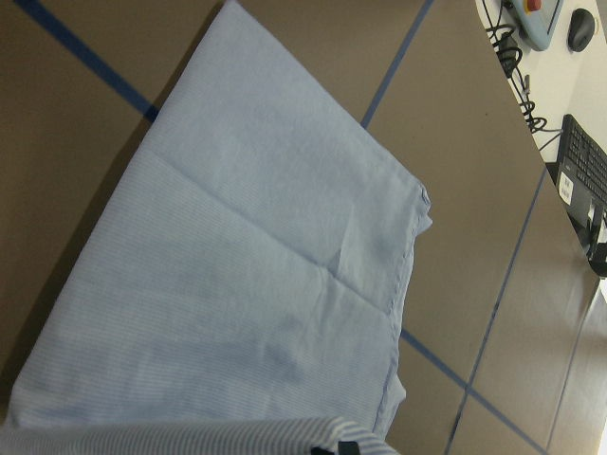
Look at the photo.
The camera's distance to the point at (75,28) comes out to 26 cm.
The direct distance between the point at (168,178) and the point at (126,262) works out to 6 cm.
Depth comparison of the point at (264,184) and the point at (168,178): the farther is the point at (264,184).
